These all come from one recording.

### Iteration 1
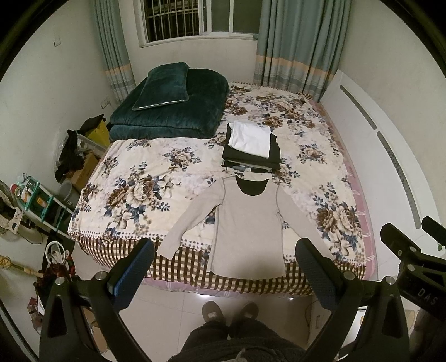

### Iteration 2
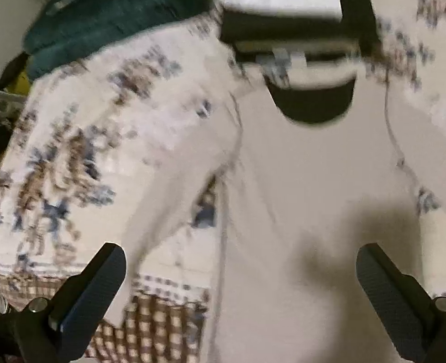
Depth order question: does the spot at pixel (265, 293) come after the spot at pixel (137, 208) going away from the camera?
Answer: No
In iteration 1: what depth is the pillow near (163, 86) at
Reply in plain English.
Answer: The pillow near (163, 86) is at a depth of 102.6cm.
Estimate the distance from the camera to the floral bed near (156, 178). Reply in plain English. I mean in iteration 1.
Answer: The floral bed near (156, 178) is at a depth of 89.1cm.
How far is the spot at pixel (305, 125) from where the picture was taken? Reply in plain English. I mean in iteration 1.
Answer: The camera is separated from the spot at pixel (305, 125) by 118.5cm.
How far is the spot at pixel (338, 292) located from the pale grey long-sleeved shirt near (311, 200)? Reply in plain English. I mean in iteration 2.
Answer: The spot at pixel (338, 292) and the pale grey long-sleeved shirt near (311, 200) sit about 14.4cm from each other.
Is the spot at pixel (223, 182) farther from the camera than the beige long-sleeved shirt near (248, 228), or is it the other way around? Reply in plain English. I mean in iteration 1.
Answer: Ranking the spot at pixel (223, 182) and the beige long-sleeved shirt near (248, 228) by depth, the farther comes out as the spot at pixel (223, 182).
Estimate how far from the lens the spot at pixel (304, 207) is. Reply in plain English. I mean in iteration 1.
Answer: The range from the camera to the spot at pixel (304, 207) is 84.3cm.
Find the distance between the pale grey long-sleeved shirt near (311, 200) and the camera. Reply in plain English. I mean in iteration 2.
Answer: The pale grey long-sleeved shirt near (311, 200) lies at roughly 40.6cm from the camera.
